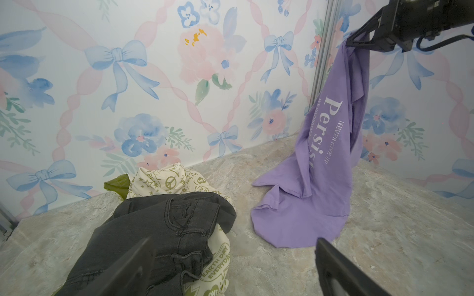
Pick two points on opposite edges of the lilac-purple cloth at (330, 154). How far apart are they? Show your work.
Actual size ≈ 37.3 cm
Endpoints: (273, 244), (367, 97)
Size in pixels = √((367 − 273)² + (244 − 97)²) = 174 px
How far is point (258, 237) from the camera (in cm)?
39.9
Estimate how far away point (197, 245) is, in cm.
29.1
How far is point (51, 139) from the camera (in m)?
0.45
